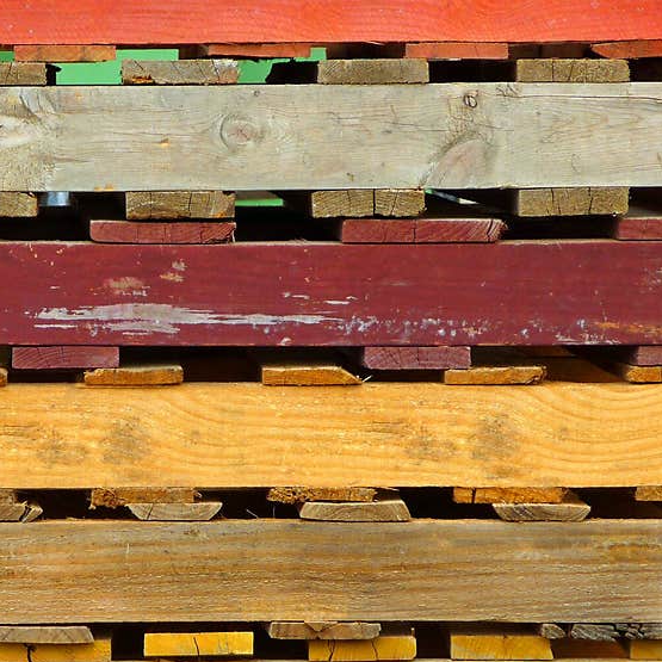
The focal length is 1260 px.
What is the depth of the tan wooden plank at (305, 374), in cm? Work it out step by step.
Opposite edges: (260, 376), (359, 376)
Physical size ≈ 27.5 cm
Size in the image = 359 − 260 = 99 px
Depth = focal length × physical size / size in the image = 1260 × 27.5 / 99 = 350.0 cm
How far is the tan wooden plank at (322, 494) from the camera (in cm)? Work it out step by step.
Opposite edges: (267, 496), (377, 496)
Physical size ≈ 31.3 cm
Size in the image = 377 − 267 = 110 px
Depth = focal length × physical size / size in the image = 1260 × 31.3 / 110 = 358.5 cm
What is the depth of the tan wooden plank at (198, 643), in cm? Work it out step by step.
Opposite edges: (143, 646), (254, 644)
Physical size ≈ 32.2 cm
Size in the image = √((254 − 143)² + (646 − 644)²) = 111 px
Depth = focal length × physical size / size in the image = 1260 × 32.2 / 111 = 365.5 cm
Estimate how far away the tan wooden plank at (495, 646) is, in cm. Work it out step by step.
Opposite edges: (448, 645), (552, 645)
Physical size ≈ 30.4 cm
Size in the image = 552 − 448 = 104 px
Depth = focal length × physical size / size in the image = 1260 × 30.4 / 104 = 368.3 cm
